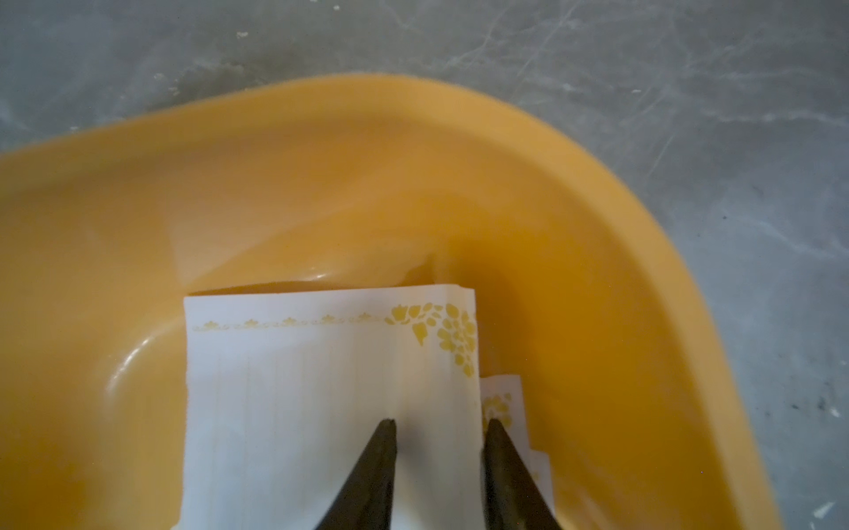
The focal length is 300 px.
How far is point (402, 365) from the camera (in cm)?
10.3
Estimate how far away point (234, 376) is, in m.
0.103
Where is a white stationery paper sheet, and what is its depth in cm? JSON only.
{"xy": [307, 365], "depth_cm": 10.4}
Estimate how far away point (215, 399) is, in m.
0.103
